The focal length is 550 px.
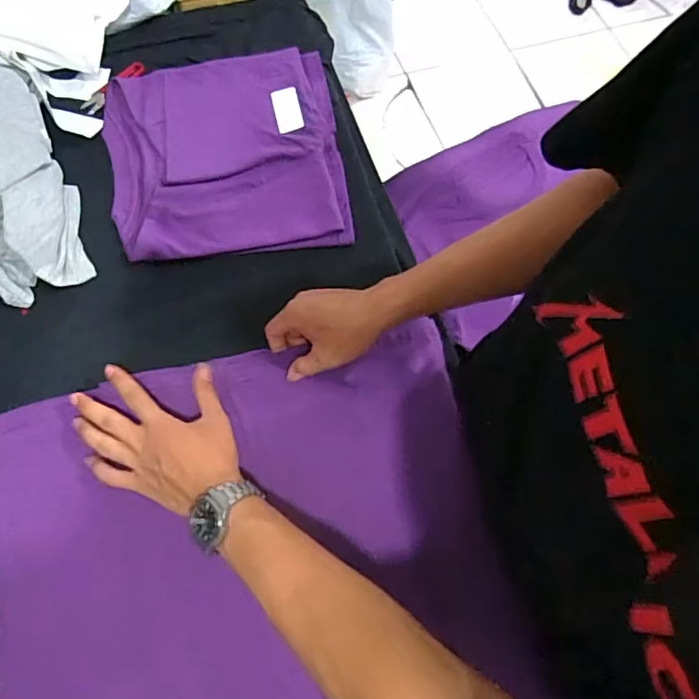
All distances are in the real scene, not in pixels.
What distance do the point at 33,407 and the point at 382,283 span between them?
38.5 centimetres

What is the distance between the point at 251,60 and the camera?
66.8 cm

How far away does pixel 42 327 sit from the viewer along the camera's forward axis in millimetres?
576

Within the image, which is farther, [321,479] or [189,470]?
[321,479]

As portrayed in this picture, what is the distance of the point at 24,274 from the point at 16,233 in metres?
0.051

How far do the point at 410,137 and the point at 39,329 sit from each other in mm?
1396

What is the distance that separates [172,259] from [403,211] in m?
0.587

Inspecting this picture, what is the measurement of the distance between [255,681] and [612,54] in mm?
2103

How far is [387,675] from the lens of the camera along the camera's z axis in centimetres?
35.4

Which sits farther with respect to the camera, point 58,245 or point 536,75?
point 536,75

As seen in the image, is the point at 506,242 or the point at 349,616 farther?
the point at 506,242

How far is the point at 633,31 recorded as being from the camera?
1.895 metres

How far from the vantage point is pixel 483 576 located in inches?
23.65

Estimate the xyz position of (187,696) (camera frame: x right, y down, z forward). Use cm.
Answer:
(-15.5, 31.2, 53.5)

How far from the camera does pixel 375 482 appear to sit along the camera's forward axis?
621 millimetres

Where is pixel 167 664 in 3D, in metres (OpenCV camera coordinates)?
(-0.176, 0.290, 0.539)

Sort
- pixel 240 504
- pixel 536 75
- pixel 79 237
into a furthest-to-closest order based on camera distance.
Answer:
pixel 536 75, pixel 79 237, pixel 240 504

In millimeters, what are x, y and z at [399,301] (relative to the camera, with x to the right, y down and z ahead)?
(42, -48, 521)

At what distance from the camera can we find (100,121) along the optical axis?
628 millimetres

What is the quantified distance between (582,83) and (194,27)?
1626mm

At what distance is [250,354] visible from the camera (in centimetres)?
59.2

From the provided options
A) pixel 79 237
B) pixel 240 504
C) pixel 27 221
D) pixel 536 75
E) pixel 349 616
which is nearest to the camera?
pixel 349 616

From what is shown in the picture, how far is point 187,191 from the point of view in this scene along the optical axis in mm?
614
